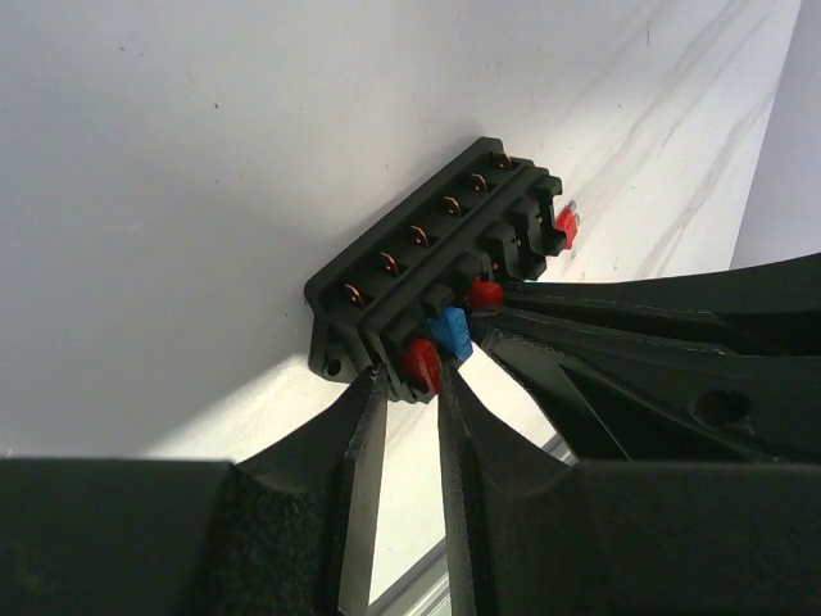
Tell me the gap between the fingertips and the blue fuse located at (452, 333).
2.2 centimeters.
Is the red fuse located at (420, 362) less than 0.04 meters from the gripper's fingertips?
Yep.
